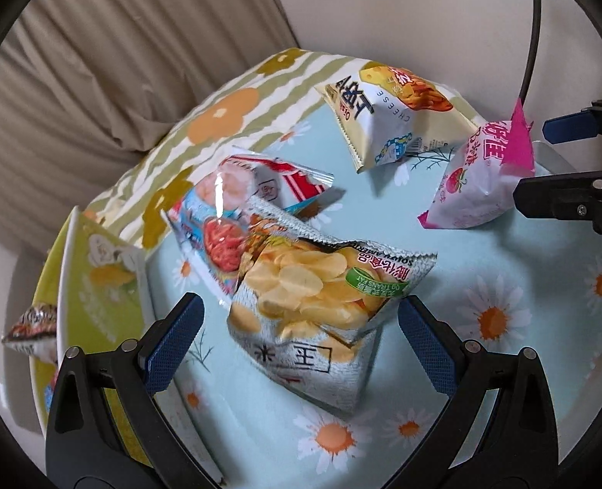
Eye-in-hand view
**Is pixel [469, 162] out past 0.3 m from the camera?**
Nope.

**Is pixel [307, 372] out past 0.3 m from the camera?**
Nope.

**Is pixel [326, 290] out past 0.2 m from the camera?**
Nope.

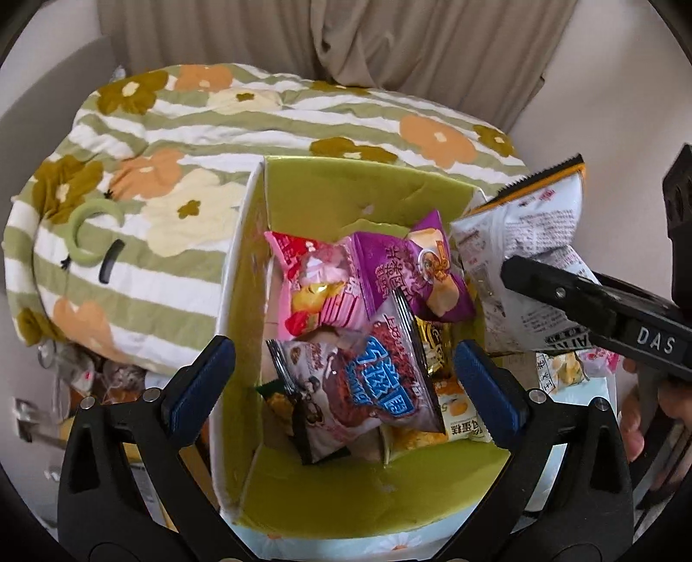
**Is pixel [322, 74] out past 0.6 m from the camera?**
Yep.

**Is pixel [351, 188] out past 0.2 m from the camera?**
Yep.

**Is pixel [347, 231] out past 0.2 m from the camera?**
Yep.

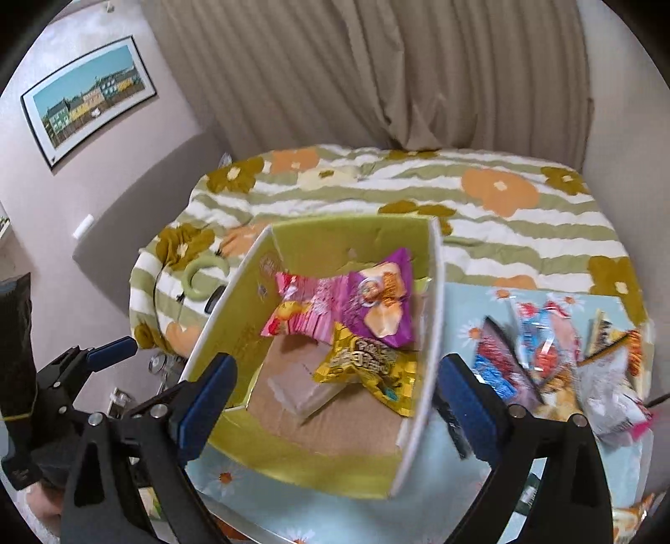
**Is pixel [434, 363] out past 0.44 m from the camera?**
Nope.

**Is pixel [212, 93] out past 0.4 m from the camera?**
Yep.

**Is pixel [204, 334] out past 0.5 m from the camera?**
Nope.

